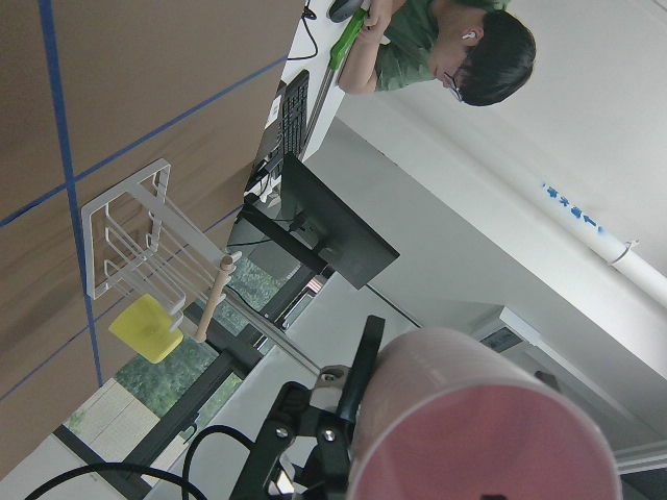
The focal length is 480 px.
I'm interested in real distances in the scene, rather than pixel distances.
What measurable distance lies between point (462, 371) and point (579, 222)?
2532mm

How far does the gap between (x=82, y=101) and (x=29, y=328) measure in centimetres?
36.9

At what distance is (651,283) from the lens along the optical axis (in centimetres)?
240.7

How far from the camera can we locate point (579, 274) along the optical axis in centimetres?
242.7

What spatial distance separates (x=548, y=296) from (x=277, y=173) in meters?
1.574

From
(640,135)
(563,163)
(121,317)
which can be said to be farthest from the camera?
(563,163)

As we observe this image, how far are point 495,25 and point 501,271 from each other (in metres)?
1.485

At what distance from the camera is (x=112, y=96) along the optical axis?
0.479 meters

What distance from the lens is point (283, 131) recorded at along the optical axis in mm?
1280

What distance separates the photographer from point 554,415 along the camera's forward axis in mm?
209

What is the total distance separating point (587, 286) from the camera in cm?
240.8

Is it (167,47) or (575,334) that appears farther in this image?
(575,334)

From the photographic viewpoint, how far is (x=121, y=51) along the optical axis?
0.447 metres

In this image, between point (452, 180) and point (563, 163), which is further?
point (563, 163)

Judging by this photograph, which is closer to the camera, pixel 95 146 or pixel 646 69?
pixel 95 146

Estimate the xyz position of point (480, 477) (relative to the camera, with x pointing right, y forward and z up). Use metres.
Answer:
(0.072, 0.237, -0.110)

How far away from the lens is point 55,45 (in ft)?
1.252

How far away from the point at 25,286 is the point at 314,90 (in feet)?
3.059

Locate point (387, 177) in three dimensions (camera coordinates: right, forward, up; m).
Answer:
(0.270, 2.457, 0.382)

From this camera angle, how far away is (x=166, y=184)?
68.3cm

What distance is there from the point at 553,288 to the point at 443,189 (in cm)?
71.4

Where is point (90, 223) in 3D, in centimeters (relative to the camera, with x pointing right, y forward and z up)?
(-29.3, 58.2, 3.5)

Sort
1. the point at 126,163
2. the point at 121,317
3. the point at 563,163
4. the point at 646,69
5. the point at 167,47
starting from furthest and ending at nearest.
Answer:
1. the point at 563,163
2. the point at 646,69
3. the point at 121,317
4. the point at 126,163
5. the point at 167,47
